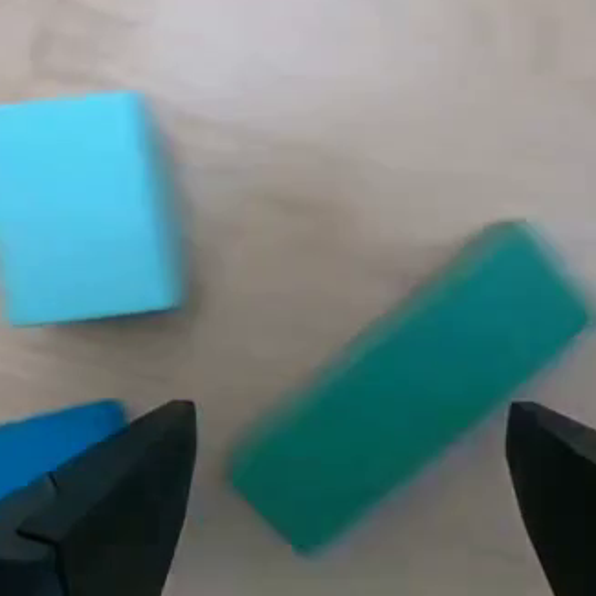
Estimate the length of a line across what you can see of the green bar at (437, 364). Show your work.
Physical span ≈ 7.5 cm
Edges: (262, 515), (556, 263)
Span in pixels = √((556 - 262)² + (515 - 263)²) = 387 px
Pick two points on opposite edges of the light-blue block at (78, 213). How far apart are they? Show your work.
Physical span ≈ 3.8 cm
Edges: (63, 97), (93, 319)
Span in pixels = √((93 - 63)² + (319 - 97)²) = 224 px
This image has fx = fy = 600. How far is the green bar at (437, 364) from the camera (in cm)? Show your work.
Distance from the camera = focal length × physical span / span in pixels = 600 × 7.5 / 387 = 11.6 cm
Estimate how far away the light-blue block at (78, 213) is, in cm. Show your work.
Distance from the camera = focal length × physical span / span in pixels = 600 × 3.8 / 224 = 10.2 cm
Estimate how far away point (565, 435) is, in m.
0.088
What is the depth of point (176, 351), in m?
0.124
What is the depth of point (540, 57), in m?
0.114
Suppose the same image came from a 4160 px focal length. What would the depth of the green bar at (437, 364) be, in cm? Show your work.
Distance from the camera = focal length × physical span / span in pixels = 4160 × 7.5 / 387 = 80.6 cm
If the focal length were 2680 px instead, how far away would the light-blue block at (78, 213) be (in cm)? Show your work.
Distance from the camera = focal length × physical span / span in pixels = 2680 × 3.8 / 224 = 45.5 cm
